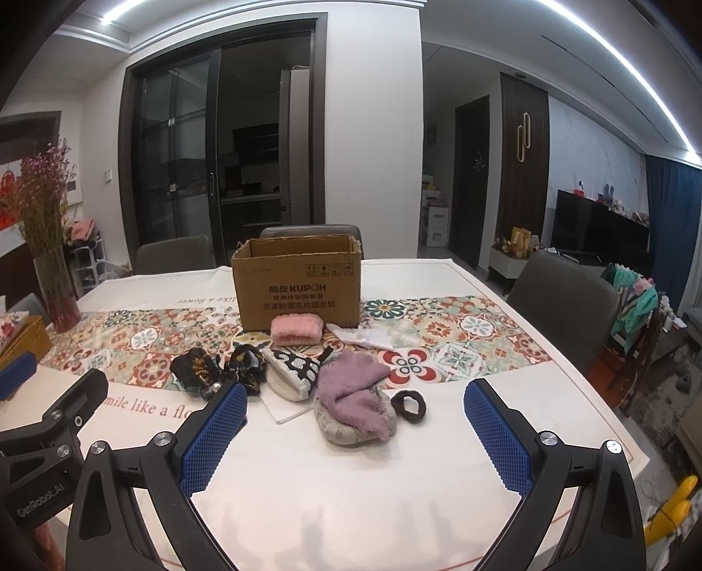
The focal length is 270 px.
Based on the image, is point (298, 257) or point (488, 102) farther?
point (488, 102)

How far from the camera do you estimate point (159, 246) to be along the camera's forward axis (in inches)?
33.09

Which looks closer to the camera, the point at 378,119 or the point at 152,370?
the point at 152,370

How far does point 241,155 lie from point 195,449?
13.262 feet

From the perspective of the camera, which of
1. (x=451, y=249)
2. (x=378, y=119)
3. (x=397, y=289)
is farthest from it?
(x=451, y=249)

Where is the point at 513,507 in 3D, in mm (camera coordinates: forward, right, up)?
(194, 174, -225)

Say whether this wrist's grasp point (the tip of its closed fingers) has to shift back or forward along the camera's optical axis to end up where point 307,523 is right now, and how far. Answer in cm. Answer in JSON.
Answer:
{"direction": "forward", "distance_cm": 7.1}

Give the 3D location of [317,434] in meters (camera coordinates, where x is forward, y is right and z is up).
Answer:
(0.306, -0.046, -0.163)

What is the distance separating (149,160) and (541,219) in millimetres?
3742

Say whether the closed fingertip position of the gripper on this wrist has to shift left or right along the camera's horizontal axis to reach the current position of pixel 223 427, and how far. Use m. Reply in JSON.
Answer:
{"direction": "left", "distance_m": 0.050}

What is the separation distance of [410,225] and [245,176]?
3.00m

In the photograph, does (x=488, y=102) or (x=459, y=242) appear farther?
(x=459, y=242)

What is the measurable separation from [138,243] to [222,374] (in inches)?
79.38

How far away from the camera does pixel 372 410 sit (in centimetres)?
31.2

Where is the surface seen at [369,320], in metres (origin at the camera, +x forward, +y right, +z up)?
(0.555, 0.029, -0.036)

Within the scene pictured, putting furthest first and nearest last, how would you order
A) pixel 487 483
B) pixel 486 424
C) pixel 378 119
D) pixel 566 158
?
pixel 566 158 > pixel 378 119 > pixel 487 483 > pixel 486 424

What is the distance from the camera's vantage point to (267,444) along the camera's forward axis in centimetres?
28.6

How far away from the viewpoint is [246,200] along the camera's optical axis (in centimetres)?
324.6

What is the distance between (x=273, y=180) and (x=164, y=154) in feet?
7.34

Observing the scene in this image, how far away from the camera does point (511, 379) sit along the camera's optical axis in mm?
383

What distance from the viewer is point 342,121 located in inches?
52.29

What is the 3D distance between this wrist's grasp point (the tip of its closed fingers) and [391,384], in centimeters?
27.8

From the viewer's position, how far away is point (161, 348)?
440mm

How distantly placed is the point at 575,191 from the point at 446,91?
2145 millimetres

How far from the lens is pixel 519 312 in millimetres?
679

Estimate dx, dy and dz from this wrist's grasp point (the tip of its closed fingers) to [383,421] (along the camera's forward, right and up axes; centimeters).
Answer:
(15.9, 3.1, -9.9)

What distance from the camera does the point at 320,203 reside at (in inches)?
61.08
